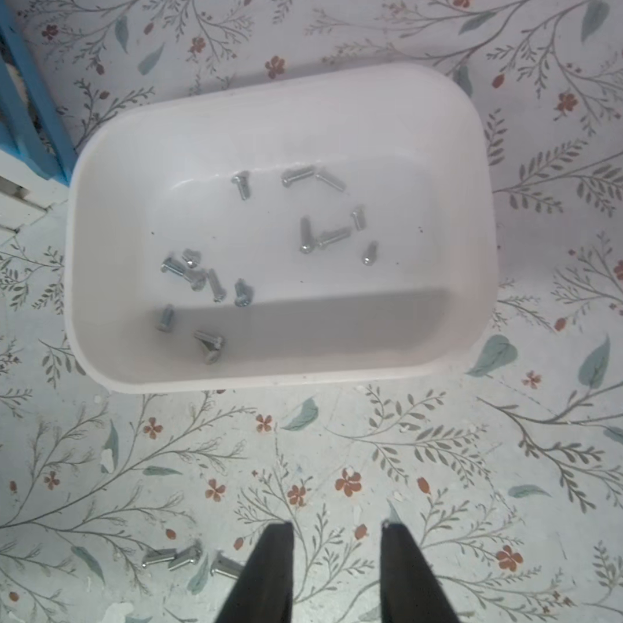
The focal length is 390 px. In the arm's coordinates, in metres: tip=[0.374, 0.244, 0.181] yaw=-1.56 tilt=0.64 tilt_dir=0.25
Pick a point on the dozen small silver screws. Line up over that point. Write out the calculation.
Dozen small silver screws: pixel (305, 236)
Going straight down, the gripper lands at: (379, 451)
Gap right in the image: about -0.050 m
Gap up in the image: about 0.137 m
Image right, in the arm's axes = (cos(yaw), sin(yaw)) = (cos(-1.56), sin(-1.56)) = (0.011, -1.000)
Image up, in the arm's axes = (-sin(yaw), cos(yaw)) = (1.000, 0.011)
Move = gap right * image right + gap up * image up = -0.050 * (0.011, -1.000) + 0.137 * (1.000, 0.011) = (0.136, 0.052) m
Goal = tip + move = (0.374, 0.244) + (0.136, 0.052) = (0.510, 0.296) m
Length of the move = sqrt(0.136^2 + 0.052^2) = 0.146 m
Lined up to begin with (within 0.02 m)? 0.146 >= 0.02, so no
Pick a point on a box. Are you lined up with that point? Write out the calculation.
Box: pixel (107, 239)
Going straight down, the gripper lands at: (379, 451)
Gap right in the image: about -0.178 m
Gap up in the image: about 0.128 m
Image right, in the arm's axes = (cos(yaw), sin(yaw)) = (cos(-1.56), sin(-1.56)) = (0.011, -1.000)
Image up, in the arm's axes = (-sin(yaw), cos(yaw)) = (1.000, 0.011)
Move = gap right * image right + gap up * image up = -0.178 * (0.011, -1.000) + 0.128 * (1.000, 0.011) = (0.126, 0.179) m
Goal = tip + move = (0.374, 0.244) + (0.126, 0.179) = (0.500, 0.423) m
Length of the move = sqrt(0.126^2 + 0.179^2) = 0.219 m
Lined up (within 0.02 m)? 0.219 >= 0.02, so no
